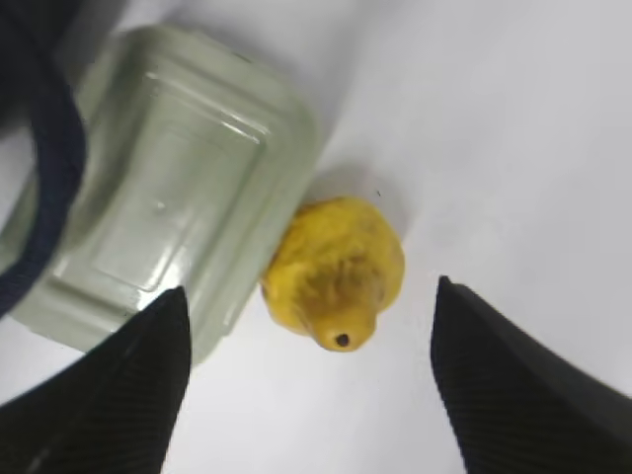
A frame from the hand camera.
How big is the gap between the gripper tips and the lunch box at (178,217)?
Options: 106 millimetres | 61 millimetres | 185 millimetres
106 millimetres
How far left or right should I steer the arm to line up with the pear?
Right 11 millimetres.
Depth reading at the pear?
Options: 211 millimetres | 379 millimetres | 682 millimetres | 1228 millimetres
211 millimetres
